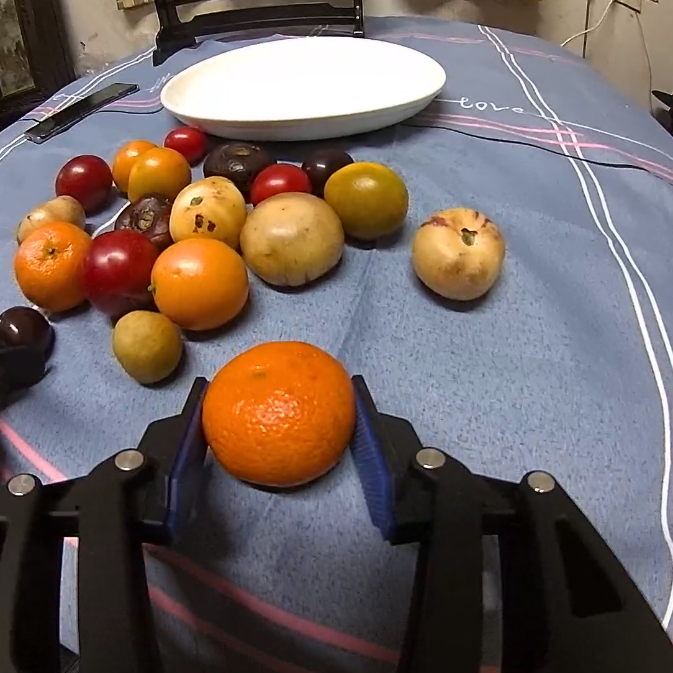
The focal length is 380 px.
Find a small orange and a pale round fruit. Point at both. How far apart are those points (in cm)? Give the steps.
Small orange: pixel (278, 418), depth ≈ 8.9 cm
Pale round fruit: pixel (457, 251), depth ≈ 13.8 cm
Gap across the image ≈ 8.4 cm
Depth gap = 13.8 - 8.9 = 4.9 cm
Straight-line distance = √(gap across the image² + depth gap²) = √(8.4² + 4.9²) = 9.7 cm
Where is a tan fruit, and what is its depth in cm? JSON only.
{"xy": [209, 208], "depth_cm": 16.3}
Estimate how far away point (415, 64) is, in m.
0.311
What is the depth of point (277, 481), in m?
0.090
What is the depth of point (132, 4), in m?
1.058
